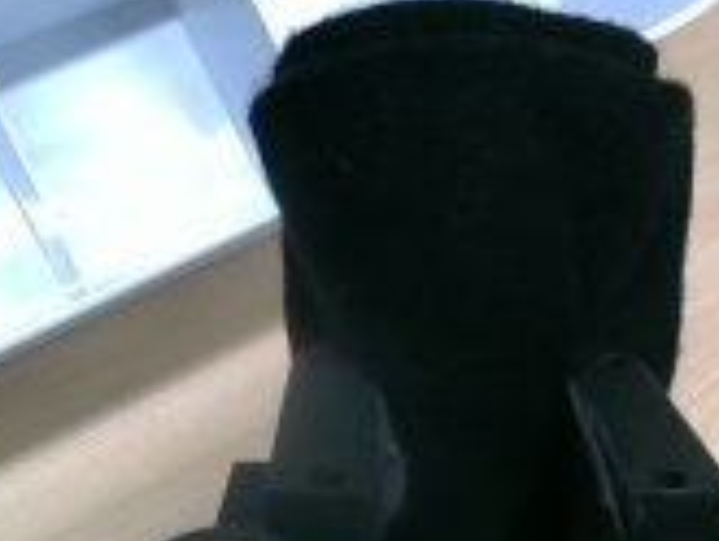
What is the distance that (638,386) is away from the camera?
0.094m

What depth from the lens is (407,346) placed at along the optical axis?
9.4cm

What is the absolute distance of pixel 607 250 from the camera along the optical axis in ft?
0.316

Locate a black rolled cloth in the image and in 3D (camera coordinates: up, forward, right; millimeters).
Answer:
(472, 268), at (0, 92, 11)

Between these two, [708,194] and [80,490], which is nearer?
[80,490]

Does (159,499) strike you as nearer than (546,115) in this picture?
No

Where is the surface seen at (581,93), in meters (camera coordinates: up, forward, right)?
(0.016, 0.089, 0.021)

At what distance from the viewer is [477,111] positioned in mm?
88

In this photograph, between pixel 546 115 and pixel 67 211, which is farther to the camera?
pixel 67 211

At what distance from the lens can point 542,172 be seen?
9.0 cm

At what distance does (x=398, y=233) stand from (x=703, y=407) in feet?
0.811

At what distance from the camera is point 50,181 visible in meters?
0.250

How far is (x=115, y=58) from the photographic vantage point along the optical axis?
260 millimetres

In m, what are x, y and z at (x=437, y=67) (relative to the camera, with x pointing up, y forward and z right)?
(0.018, 0.087, 0.007)

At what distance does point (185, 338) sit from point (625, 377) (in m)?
0.176

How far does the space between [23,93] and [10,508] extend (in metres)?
0.107

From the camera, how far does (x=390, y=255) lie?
3.62 inches

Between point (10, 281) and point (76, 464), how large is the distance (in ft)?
0.163
